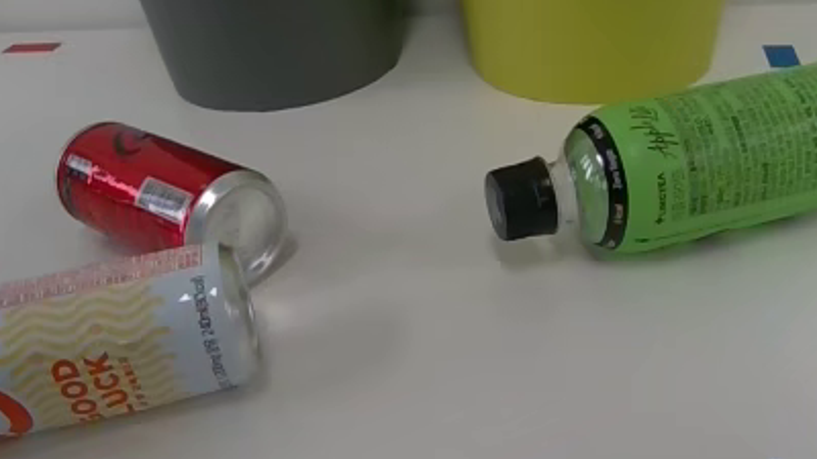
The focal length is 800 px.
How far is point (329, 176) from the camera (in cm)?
42.6
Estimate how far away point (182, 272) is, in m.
0.27
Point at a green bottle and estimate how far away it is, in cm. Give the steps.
Position in the image: (762, 149)
Edge pixels: (709, 83), (742, 231)
Apparent size = √((742 - 709)² + (231 - 83)²) = 152 px
Real size ≈ 6.3 cm
Distance = focal length · real size / apparent size = 800 · 6.3 / 152 = 33.2 cm
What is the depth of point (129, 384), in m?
0.27
